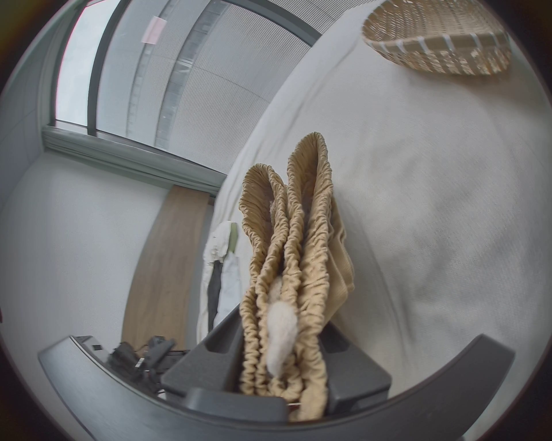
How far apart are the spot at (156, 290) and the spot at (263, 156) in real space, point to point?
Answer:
39.7 inches
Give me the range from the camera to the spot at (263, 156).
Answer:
20.8 inches
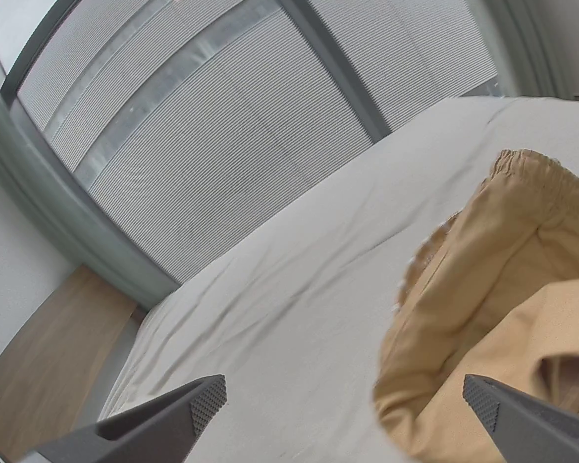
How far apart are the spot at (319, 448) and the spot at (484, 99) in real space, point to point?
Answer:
42.5 inches
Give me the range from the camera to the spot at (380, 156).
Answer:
33.9 inches
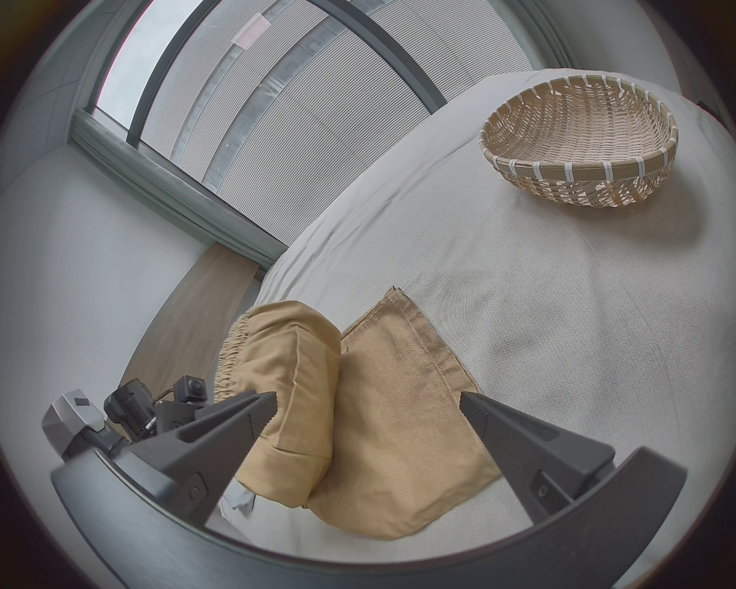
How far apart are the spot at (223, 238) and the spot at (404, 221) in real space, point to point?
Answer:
53.7 inches
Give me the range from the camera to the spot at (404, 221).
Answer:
15.2 inches
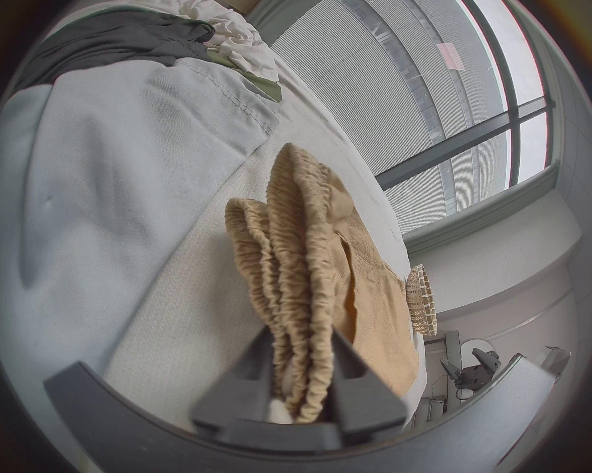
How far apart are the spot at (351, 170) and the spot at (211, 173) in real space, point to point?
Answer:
16.9 inches
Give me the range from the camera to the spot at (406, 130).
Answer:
36.1 inches
